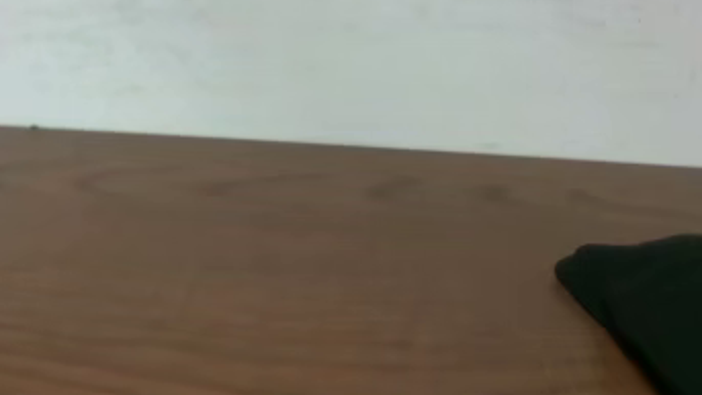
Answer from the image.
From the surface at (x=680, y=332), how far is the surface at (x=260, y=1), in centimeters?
40.5 centimeters

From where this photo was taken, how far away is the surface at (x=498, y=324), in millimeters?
393 millimeters

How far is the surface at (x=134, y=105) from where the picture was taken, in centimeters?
61.2 centimeters

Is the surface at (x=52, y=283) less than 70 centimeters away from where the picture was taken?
Yes

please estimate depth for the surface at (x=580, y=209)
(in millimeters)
528 millimeters

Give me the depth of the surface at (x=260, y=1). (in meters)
0.566 meters

